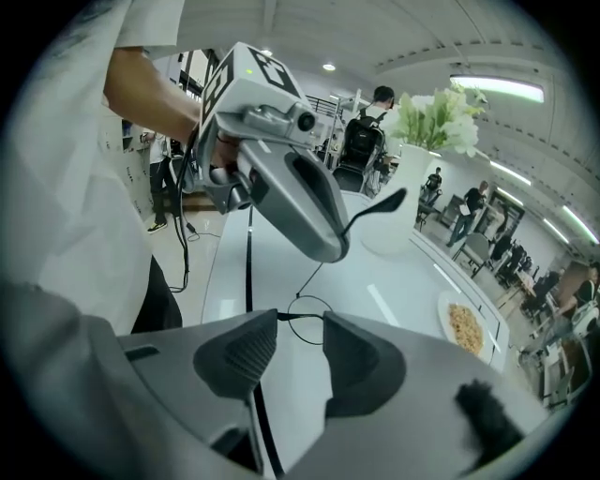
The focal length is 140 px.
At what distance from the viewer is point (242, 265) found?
183 millimetres

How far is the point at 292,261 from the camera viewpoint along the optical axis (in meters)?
0.211

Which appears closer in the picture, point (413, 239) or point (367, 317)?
point (367, 317)

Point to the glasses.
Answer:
[301,317]

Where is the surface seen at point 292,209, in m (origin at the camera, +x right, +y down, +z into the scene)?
(-0.008, -0.023, 0.101)

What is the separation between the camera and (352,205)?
0.493 metres

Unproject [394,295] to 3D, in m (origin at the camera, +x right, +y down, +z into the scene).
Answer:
(0.138, 0.084, 0.185)

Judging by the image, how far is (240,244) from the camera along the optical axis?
21.7cm

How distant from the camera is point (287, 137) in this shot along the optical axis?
0.121m

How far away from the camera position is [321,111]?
4.316 metres

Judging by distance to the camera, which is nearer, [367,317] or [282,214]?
[282,214]

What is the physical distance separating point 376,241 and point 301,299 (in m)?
0.185

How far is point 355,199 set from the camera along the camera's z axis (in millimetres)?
586

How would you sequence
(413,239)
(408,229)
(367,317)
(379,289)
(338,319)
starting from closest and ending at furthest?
1. (338,319)
2. (367,317)
3. (379,289)
4. (408,229)
5. (413,239)

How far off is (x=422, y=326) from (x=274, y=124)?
303 millimetres

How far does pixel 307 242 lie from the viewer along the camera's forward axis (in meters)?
0.108

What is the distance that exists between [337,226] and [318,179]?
5.0 cm

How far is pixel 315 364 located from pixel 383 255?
0.240 metres
